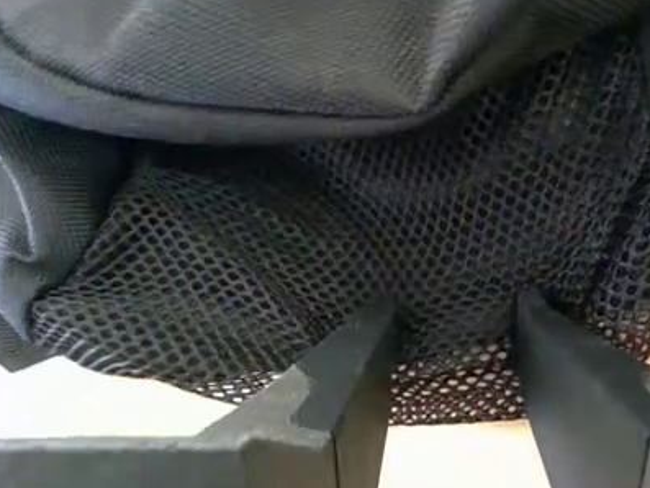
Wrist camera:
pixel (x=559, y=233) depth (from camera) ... 10 centimeters
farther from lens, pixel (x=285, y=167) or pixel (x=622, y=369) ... pixel (x=285, y=167)
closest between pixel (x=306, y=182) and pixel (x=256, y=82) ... pixel (x=256, y=82)
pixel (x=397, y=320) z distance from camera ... 11 centimeters
